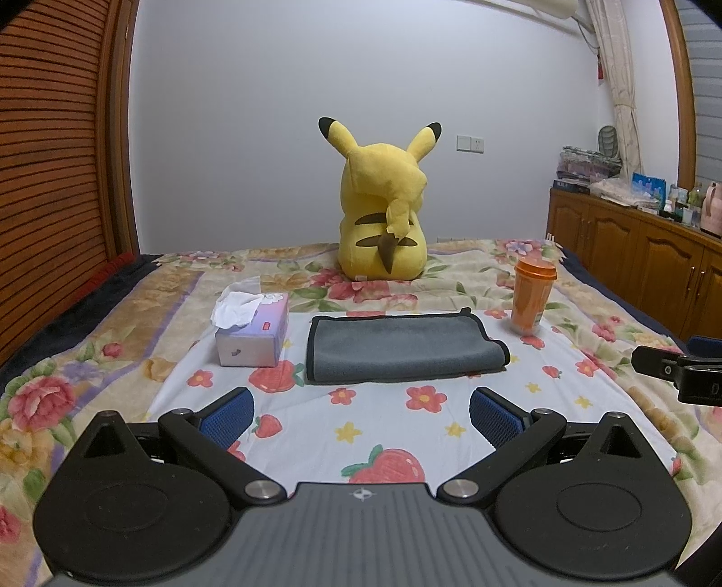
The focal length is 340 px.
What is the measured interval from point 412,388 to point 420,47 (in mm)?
1822

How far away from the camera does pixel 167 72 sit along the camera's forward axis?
1.259m

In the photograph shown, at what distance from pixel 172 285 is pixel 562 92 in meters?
2.296

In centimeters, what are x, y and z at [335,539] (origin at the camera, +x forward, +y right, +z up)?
(4.4, -0.5, -3.5)

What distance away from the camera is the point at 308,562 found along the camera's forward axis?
38 mm

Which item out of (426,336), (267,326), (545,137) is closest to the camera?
(267,326)

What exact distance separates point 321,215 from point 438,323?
133.1cm

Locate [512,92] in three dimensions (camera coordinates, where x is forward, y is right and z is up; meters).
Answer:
(1.511, 0.865, 1.285)

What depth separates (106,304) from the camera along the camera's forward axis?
1.931 ft

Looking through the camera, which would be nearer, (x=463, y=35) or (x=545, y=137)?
(x=463, y=35)

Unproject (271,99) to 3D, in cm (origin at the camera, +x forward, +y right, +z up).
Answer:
(144.6, -48.3, 110.7)

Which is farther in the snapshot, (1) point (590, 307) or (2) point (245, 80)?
(2) point (245, 80)

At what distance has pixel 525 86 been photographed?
58.80 inches

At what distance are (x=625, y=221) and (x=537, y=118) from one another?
85.2 centimetres

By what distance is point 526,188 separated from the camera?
1.780 metres

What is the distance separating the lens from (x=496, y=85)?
149.2 cm

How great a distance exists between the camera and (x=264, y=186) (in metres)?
1.647

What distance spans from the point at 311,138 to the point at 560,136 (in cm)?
151.0

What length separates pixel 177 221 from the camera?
1657mm

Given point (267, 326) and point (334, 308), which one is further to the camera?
point (334, 308)

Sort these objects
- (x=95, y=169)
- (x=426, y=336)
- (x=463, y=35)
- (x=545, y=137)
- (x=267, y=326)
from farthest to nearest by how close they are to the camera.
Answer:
(x=545, y=137)
(x=463, y=35)
(x=95, y=169)
(x=426, y=336)
(x=267, y=326)

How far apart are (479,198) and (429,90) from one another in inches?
27.07

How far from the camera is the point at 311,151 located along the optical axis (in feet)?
5.250
